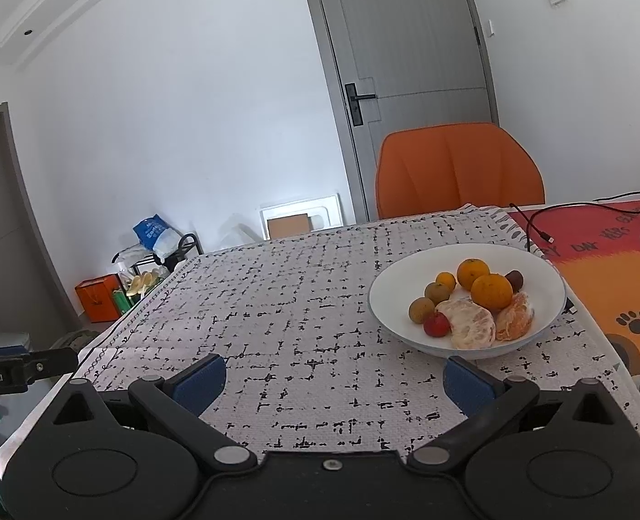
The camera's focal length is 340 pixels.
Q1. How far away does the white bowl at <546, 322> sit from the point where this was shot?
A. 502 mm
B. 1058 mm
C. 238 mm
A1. C

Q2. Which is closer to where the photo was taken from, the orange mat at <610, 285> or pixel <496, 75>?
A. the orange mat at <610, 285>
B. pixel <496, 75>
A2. A

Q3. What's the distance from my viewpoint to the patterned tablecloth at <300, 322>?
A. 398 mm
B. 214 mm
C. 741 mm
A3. A

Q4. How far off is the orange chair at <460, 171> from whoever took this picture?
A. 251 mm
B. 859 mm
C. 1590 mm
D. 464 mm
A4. B

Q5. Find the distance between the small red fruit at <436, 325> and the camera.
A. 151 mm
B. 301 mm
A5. B

